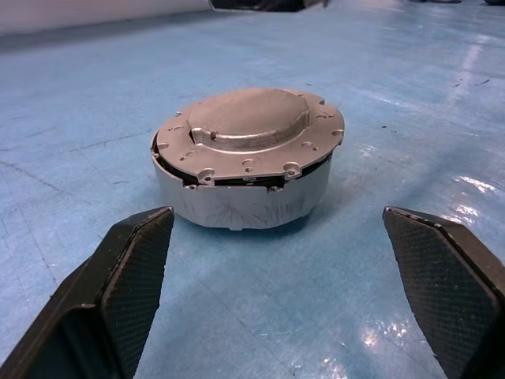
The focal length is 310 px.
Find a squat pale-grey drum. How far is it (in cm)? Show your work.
Location: (242, 157)
Edge pixels: (153, 159), (331, 159)
Apparent size = 331 - 153 = 178 px
Actual size ≈ 8.6 cm
Depth = focal length * actual size / apparent size = 310 * 8.6 / 178 = 15.0 cm
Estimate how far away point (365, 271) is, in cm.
13.8
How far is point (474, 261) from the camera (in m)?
0.065
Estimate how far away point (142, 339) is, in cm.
7.7
